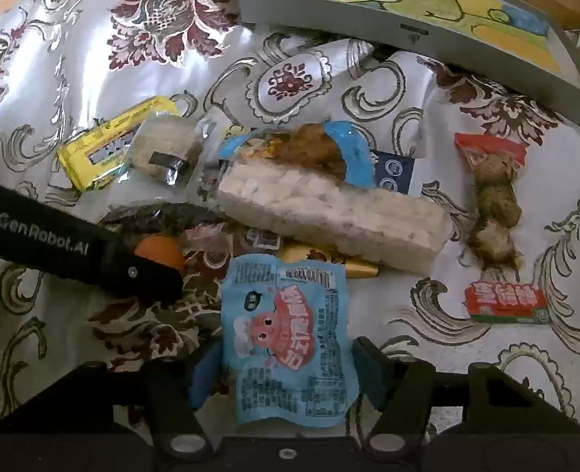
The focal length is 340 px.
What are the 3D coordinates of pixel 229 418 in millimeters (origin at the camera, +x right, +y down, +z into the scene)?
(-27, 80, 133)

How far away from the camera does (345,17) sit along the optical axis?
0.826ft

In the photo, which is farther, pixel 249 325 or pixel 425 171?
pixel 425 171

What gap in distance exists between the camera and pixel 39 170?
0.238 meters

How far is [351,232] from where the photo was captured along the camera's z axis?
176 mm

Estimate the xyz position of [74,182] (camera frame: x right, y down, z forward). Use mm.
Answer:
(-165, -44, 223)

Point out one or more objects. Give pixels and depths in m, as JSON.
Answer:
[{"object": "small red packet", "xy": [507, 302], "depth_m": 0.175}, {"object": "red cartoon", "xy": [289, 340], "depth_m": 0.148}, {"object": "red-topped snack stick", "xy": [493, 195], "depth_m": 0.200}, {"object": "white puffed bar", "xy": [330, 213], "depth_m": 0.177}]

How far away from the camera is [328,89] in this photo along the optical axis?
25.4 centimetres

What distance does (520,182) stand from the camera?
0.211 meters

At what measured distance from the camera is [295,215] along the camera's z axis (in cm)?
18.0

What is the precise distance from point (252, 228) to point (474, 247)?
0.142 meters

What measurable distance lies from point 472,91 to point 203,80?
0.245 m

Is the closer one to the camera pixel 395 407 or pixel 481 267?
pixel 395 407

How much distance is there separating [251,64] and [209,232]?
0.188 m

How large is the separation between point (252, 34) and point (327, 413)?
0.341m

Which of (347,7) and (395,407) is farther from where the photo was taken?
(347,7)

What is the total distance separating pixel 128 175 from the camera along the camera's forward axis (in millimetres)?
235

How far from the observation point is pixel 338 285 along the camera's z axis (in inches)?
7.04
